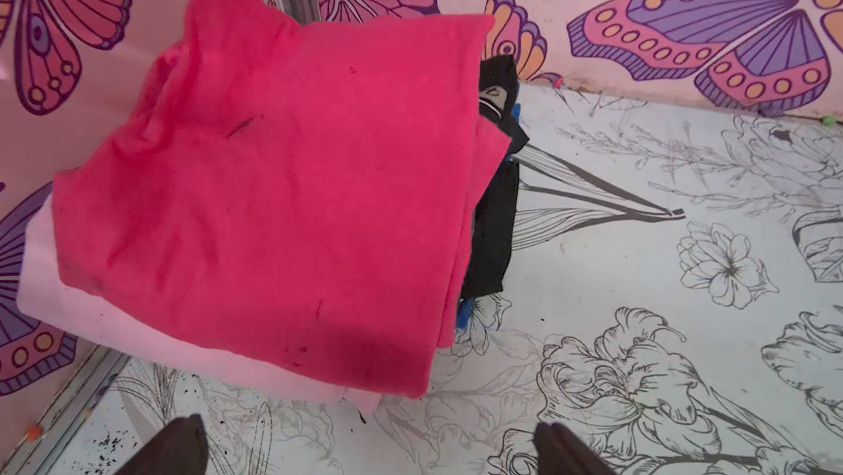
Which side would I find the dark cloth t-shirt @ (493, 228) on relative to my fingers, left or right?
right
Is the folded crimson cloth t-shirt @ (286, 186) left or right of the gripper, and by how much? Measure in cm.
left 4.7 centimetres
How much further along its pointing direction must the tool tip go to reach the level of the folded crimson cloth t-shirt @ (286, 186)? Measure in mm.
around 144 millimetres
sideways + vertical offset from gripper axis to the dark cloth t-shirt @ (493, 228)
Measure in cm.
right 8.4 centimetres / down 4.5 centimetres
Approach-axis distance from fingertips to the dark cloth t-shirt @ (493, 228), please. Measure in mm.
around 181 millimetres
